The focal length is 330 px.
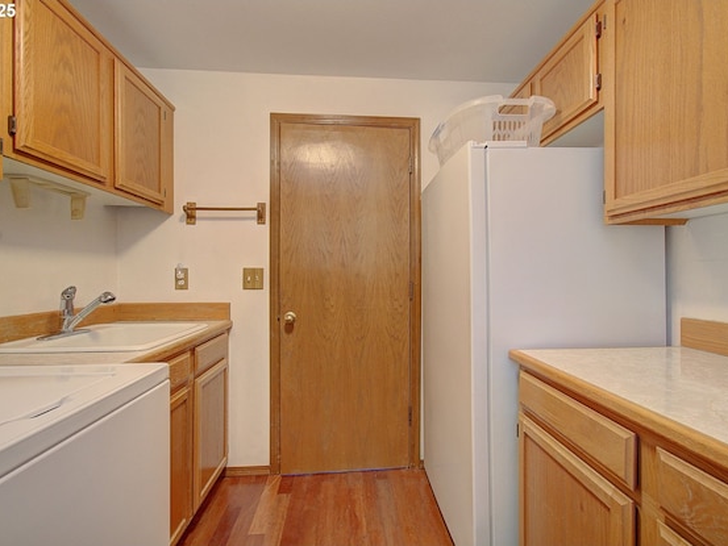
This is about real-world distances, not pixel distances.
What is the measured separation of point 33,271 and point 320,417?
5.00 ft

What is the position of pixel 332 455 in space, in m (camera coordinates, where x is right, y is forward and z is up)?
(-0.18, 1.96, -1.08)

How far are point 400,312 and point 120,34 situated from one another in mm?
2043

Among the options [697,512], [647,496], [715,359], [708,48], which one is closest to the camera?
[697,512]

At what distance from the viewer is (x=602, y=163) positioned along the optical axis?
115cm

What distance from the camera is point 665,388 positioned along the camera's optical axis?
0.73 meters

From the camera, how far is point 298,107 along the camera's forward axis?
2009 mm

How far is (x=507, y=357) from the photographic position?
1126 millimetres

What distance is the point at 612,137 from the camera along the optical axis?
108cm

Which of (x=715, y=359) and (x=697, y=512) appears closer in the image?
(x=697, y=512)

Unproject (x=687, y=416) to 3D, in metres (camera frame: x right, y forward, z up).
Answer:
(0.60, 0.59, -0.26)

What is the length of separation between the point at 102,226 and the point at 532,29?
2455 millimetres

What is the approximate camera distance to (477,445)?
3.71 feet

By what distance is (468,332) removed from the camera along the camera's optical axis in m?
1.16

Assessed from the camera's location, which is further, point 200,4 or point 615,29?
point 200,4

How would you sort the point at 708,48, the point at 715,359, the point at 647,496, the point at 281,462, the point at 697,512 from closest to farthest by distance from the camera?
1. the point at 697,512
2. the point at 647,496
3. the point at 708,48
4. the point at 715,359
5. the point at 281,462

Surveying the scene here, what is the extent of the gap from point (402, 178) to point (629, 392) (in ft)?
5.24

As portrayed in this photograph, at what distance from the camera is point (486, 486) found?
1.12 metres

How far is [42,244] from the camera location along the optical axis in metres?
1.54

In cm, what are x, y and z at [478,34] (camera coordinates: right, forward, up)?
(57, 163, 118)

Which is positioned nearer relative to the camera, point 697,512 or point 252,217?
point 697,512

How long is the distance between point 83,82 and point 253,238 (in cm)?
96

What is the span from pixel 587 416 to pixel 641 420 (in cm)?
18
